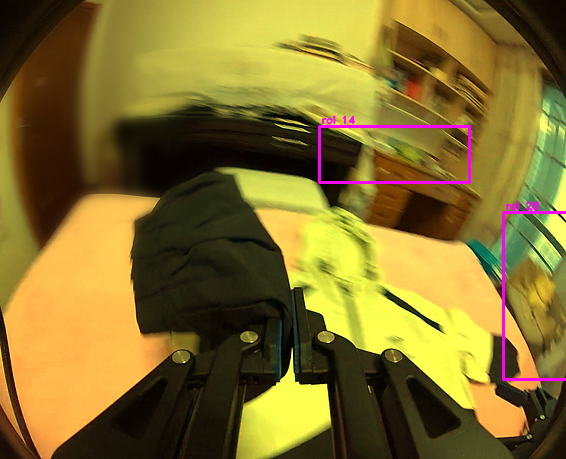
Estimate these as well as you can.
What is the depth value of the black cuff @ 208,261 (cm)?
~10 cm
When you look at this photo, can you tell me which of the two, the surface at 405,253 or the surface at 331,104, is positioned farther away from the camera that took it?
The surface at 331,104
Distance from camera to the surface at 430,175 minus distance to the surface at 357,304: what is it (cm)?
~78 cm
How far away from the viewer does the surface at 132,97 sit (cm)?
~88 cm
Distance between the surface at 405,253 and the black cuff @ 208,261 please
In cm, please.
~60 cm
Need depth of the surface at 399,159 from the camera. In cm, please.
~111 cm
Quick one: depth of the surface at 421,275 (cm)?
~49 cm
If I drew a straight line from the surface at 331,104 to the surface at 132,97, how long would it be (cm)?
~121 cm
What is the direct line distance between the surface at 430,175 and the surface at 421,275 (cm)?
~105 cm
